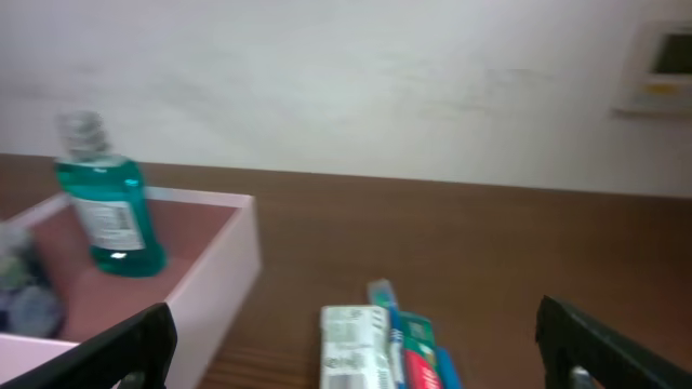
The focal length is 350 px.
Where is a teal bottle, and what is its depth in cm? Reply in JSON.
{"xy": [100, 176], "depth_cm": 31.5}
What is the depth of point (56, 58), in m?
0.616
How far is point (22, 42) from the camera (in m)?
0.611
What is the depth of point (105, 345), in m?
0.071
